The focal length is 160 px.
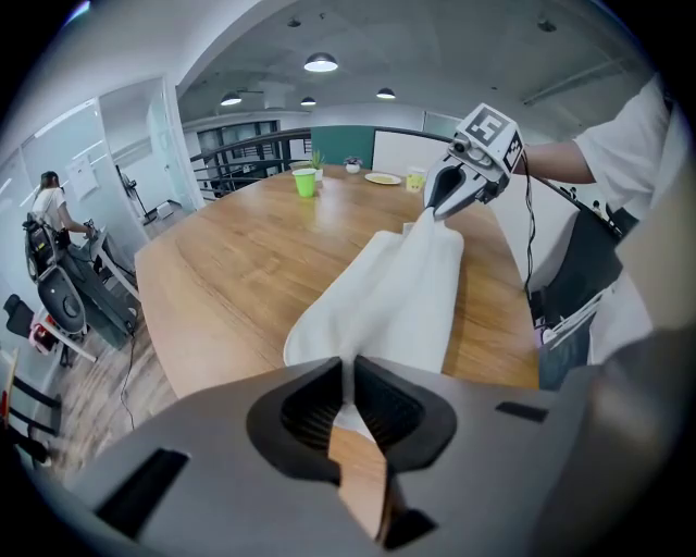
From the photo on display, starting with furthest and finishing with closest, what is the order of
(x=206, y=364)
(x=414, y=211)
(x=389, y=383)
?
(x=414, y=211) → (x=206, y=364) → (x=389, y=383)

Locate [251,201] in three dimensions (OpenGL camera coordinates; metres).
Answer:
(-0.319, 0.253, -0.478)

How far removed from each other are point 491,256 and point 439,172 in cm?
24.3

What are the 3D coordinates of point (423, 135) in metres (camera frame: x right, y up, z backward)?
(0.345, 0.634, -0.555)

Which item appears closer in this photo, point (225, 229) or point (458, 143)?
point (458, 143)

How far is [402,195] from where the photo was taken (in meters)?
0.52

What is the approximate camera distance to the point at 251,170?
175.38 inches

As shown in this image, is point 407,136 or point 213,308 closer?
point 213,308

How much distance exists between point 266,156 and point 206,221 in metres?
6.45

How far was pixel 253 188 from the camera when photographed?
0.57 meters

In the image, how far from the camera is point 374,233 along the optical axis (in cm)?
34.4

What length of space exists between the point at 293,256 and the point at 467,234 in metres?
0.43

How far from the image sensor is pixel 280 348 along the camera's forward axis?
0.18m

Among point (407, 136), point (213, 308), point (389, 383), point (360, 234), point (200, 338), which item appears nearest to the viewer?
point (389, 383)

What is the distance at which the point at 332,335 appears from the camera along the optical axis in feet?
0.62

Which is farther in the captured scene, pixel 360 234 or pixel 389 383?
pixel 360 234

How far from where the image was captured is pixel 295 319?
8.04 inches

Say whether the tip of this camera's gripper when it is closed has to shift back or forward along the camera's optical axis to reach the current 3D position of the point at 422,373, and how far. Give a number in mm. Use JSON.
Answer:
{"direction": "back", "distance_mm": 37}

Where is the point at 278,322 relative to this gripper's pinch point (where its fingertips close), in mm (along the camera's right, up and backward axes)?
(-96, -7, -90)

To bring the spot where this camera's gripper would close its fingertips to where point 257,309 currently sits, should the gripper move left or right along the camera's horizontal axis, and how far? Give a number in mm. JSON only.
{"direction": "left", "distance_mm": 134}

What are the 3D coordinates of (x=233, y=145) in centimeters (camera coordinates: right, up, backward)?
(-118.9, 138.5, -122.9)

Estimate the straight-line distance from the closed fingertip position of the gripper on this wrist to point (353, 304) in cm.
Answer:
11.1

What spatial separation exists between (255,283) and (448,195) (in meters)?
0.34

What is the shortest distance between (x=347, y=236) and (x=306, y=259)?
10.2 cm

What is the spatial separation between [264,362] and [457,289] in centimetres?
30.1

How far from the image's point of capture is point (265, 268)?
268 millimetres

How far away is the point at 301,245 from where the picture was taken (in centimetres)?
31.1
